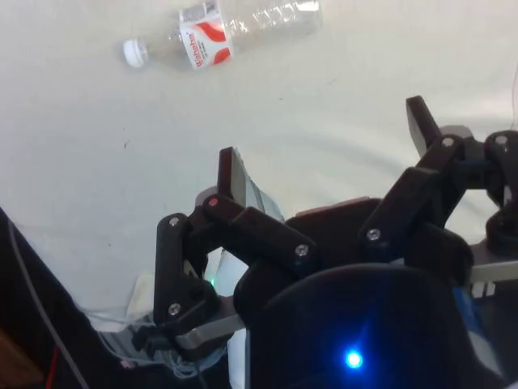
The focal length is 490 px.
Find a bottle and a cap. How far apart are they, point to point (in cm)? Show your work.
Bottle: at (211, 32), depth ≈ 53.7 cm
Cap: at (135, 52), depth ≈ 56.3 cm
Offset across the image ≈ 9.0 cm
Depth offset = 56.3 - 53.7 = 2.6 cm
Total distance = √(offset across the image² + depth offset²) = √(9.0² + 2.6²) = 9.4 cm
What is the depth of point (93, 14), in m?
0.573
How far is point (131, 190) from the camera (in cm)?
75.3
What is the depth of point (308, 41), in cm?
62.1
